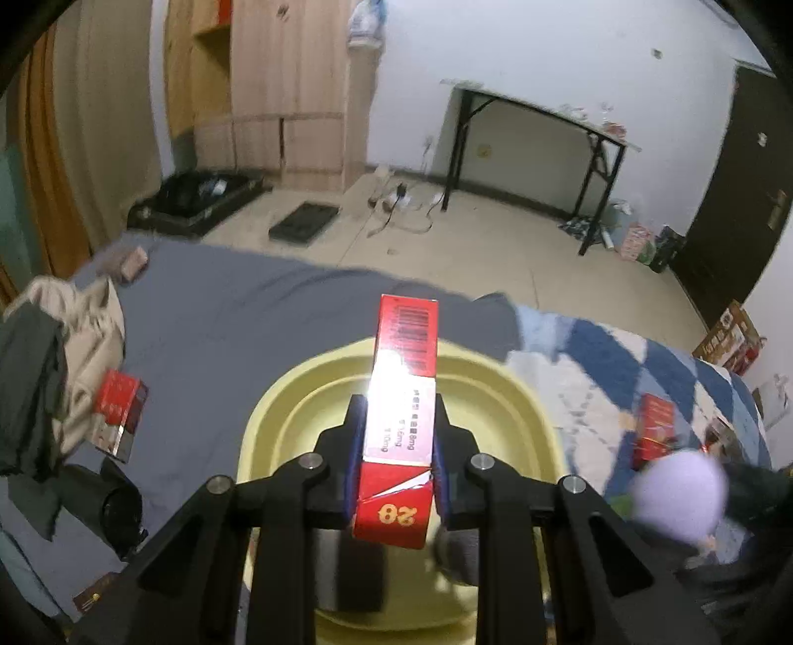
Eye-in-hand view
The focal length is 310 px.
Measured across, the long red box located at (395, 486) comes to 2.2 cm.
Depth comparison of the long red box located at (395, 486) and the grey sheet located at (218, 323): the farther is the grey sheet.
